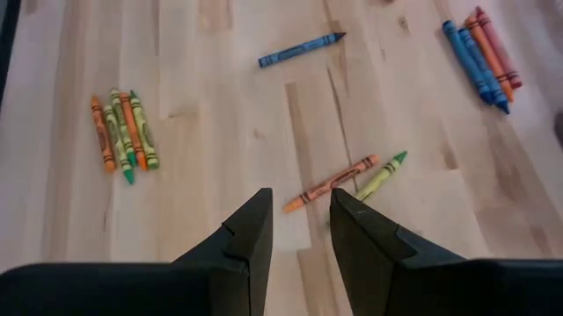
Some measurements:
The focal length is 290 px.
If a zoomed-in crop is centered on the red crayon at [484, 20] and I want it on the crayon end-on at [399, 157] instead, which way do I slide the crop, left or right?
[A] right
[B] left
[B] left
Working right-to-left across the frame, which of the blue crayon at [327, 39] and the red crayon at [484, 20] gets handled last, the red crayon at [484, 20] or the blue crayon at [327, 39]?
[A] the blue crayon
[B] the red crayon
[A] the blue crayon
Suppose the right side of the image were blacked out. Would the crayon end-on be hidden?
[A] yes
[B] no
[A] yes
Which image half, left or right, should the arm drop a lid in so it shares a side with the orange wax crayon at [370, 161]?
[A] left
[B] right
[B] right
